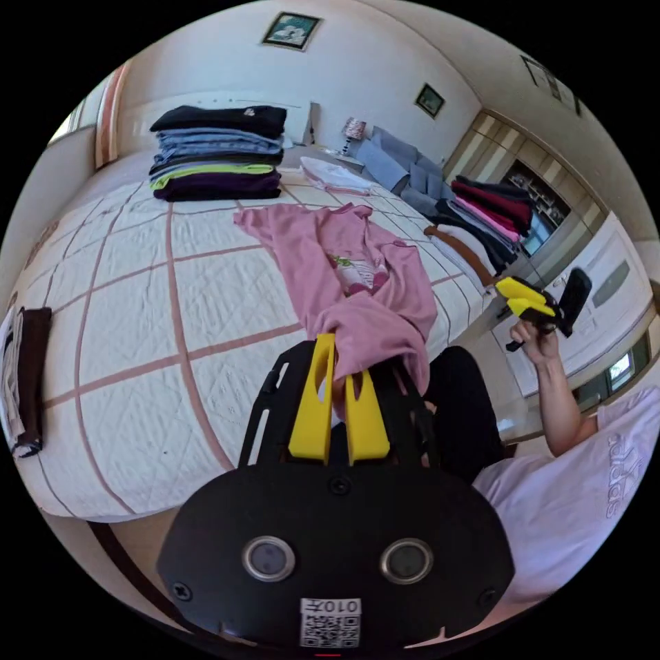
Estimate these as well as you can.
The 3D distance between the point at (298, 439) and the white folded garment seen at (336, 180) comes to 87.8cm.
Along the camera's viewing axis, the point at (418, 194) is 194.6cm out.
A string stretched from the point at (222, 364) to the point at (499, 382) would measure 239.3cm.
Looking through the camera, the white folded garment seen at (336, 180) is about 65.4cm away.
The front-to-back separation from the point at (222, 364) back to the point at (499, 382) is 132.1cm.
